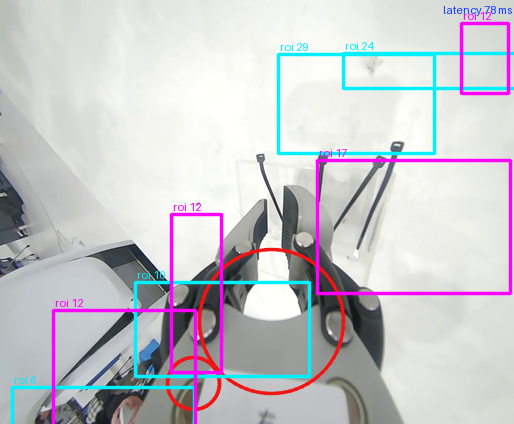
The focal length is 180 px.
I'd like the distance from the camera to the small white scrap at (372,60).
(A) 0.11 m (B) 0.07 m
A
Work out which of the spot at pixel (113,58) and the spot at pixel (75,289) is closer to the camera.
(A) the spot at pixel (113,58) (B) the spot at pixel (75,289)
A
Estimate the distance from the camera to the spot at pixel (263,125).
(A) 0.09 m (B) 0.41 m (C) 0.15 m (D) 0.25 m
C
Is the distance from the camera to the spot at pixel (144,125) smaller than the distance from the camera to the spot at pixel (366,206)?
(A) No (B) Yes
A
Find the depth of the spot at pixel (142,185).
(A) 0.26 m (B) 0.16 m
A
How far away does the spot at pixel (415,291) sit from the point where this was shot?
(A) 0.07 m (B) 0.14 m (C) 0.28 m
B
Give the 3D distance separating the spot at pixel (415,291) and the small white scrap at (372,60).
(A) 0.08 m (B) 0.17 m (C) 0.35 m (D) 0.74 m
B
